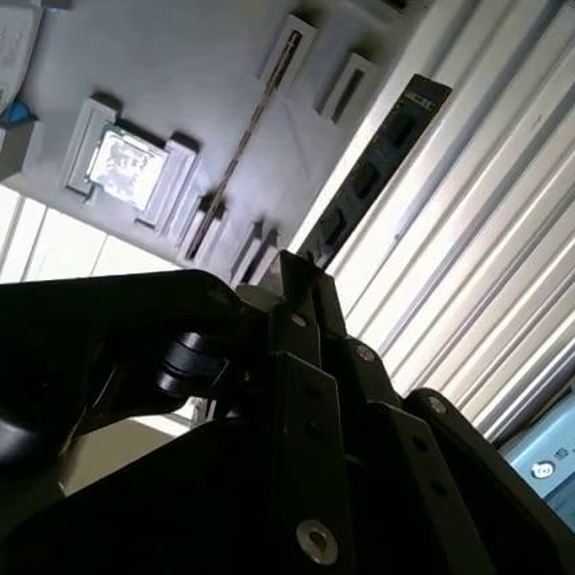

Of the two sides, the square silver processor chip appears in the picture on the left.
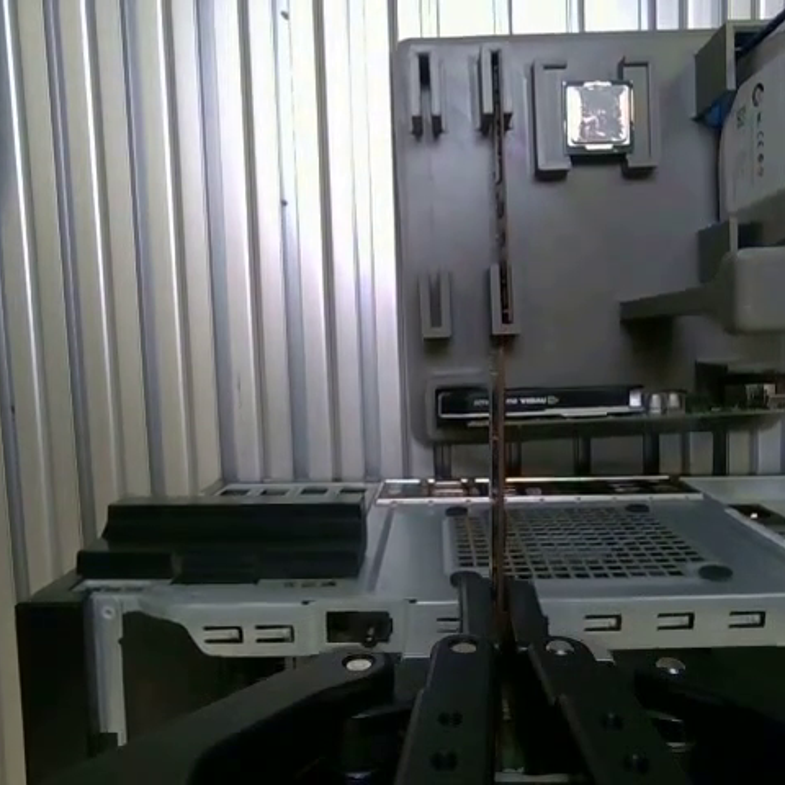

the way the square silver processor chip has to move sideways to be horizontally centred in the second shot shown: left.
